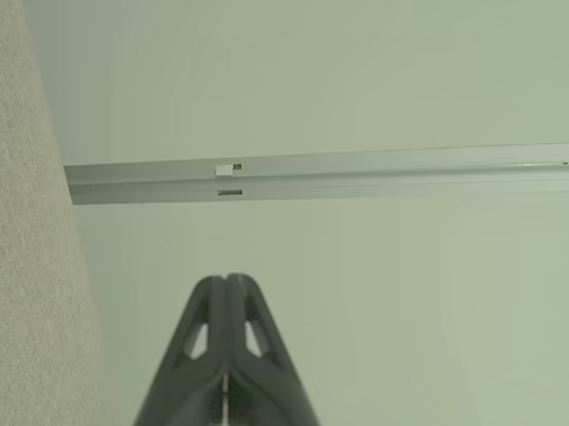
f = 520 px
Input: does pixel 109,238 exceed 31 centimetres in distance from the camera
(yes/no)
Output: yes
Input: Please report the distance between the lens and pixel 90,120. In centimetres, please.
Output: 65.6
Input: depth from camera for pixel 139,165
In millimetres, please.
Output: 687
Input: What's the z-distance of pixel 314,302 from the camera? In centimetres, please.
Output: 80.5
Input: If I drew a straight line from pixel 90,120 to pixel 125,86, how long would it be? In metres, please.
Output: 0.068
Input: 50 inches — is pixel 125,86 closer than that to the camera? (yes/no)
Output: yes
